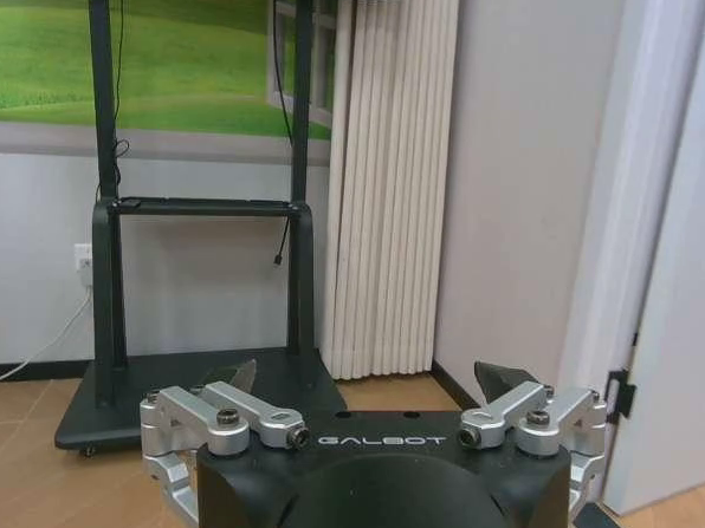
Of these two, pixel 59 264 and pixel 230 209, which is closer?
pixel 230 209

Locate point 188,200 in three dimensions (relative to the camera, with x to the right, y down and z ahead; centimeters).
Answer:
(-45.1, -17.6, 126.5)

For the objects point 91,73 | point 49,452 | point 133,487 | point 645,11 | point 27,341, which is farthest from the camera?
point 27,341

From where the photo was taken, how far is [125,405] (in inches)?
45.57

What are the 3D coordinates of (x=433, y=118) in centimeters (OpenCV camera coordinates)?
(24.3, -43.8, 139.8)

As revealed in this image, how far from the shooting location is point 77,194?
1.321 m

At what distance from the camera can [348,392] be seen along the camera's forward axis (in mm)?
1472

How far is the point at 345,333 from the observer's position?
1473 millimetres

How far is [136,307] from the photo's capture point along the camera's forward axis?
144.3 centimetres

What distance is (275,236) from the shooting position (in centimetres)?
150.5

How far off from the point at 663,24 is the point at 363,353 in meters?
1.116

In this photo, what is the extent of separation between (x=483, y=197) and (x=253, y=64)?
0.777 m

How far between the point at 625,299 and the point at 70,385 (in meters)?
1.518

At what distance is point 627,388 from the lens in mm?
985

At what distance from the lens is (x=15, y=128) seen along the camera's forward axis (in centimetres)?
124.2

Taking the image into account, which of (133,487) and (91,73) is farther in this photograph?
(91,73)

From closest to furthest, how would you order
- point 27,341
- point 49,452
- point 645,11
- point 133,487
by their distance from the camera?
point 645,11 < point 133,487 < point 49,452 < point 27,341

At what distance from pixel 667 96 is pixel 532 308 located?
51.6 cm

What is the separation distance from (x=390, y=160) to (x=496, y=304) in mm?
519

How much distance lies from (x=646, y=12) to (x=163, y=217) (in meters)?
1.271

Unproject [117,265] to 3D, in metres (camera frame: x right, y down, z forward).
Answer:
(-0.654, 0.004, 1.273)

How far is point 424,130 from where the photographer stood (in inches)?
55.05

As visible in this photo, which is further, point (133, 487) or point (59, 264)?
point (59, 264)
